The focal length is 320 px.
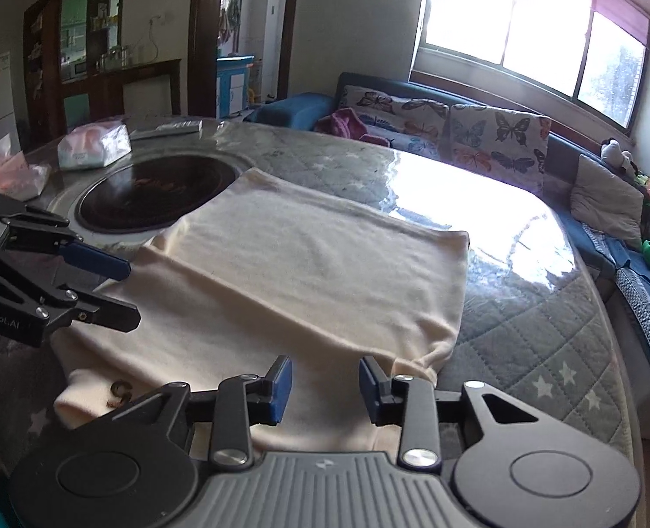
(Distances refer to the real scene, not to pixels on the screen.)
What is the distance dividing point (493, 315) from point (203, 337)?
24.6 centimetres

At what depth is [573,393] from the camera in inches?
8.04

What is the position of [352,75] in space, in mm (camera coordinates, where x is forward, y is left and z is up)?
(1775, -169, 1174)

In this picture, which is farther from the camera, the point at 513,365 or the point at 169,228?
the point at 169,228

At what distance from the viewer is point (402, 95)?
171.9 centimetres

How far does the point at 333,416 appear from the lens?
0.559 feet

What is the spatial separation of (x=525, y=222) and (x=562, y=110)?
2.54 meters

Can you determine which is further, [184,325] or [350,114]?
[350,114]

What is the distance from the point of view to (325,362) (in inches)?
7.62

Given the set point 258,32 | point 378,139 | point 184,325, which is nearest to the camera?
point 184,325

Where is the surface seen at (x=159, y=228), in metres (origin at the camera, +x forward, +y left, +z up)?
(0.327, 0.184, 0.041)

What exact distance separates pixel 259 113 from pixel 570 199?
183.6 centimetres

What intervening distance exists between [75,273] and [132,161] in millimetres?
308

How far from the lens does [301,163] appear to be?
19.45 inches

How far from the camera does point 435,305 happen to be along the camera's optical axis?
0.858 feet

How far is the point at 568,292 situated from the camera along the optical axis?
0.32 m

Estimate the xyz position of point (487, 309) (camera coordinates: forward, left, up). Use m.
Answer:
(0.275, -0.153, -0.040)

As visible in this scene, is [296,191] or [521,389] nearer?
[521,389]

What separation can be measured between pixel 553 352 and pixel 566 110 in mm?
2814

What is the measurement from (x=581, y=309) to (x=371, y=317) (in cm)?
27.1

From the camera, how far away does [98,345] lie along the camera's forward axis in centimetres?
17.1

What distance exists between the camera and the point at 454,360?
0.742 feet

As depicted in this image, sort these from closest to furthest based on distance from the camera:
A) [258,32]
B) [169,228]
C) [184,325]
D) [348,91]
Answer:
[184,325], [169,228], [348,91], [258,32]
